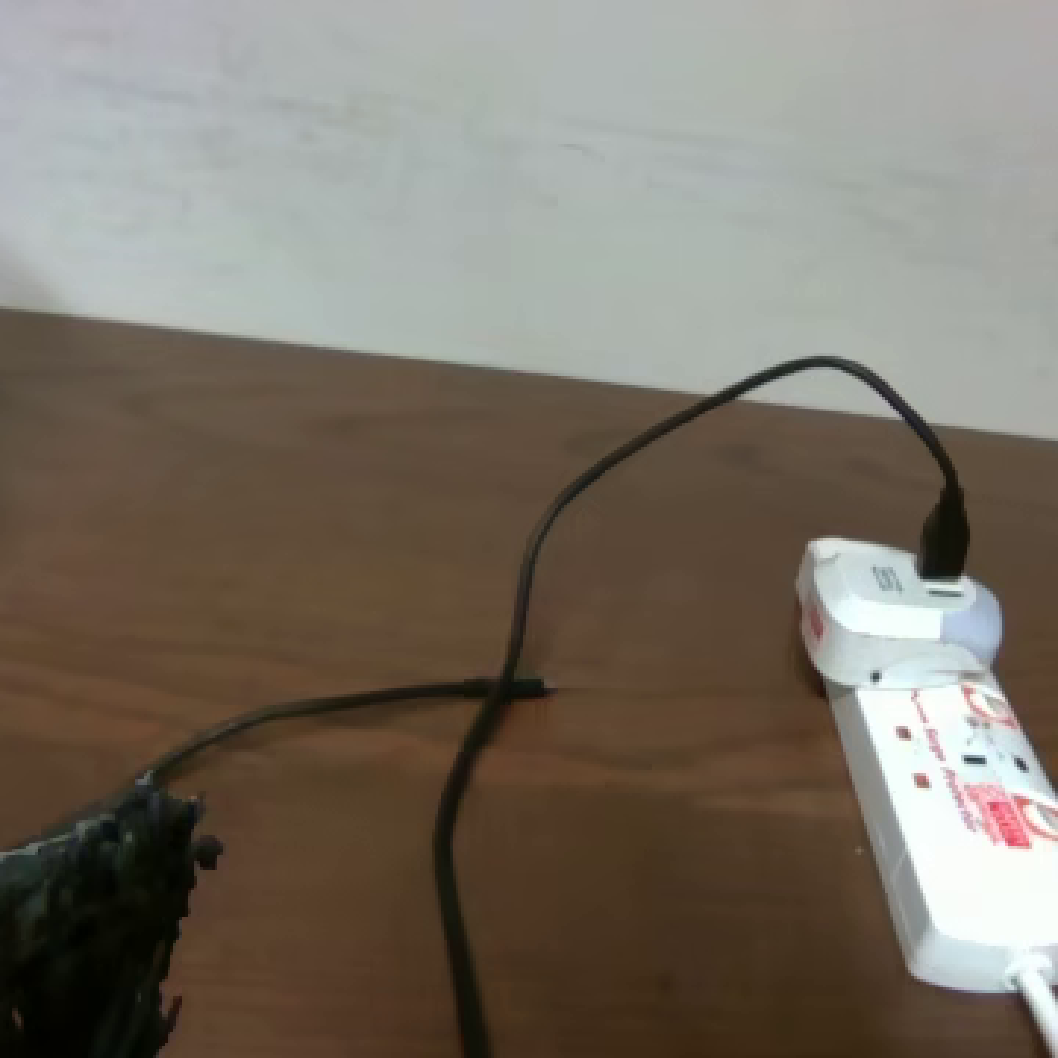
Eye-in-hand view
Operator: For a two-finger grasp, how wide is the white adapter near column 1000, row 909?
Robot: about 2.4 inches
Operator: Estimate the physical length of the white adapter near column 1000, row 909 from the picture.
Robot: about 6.2 inches
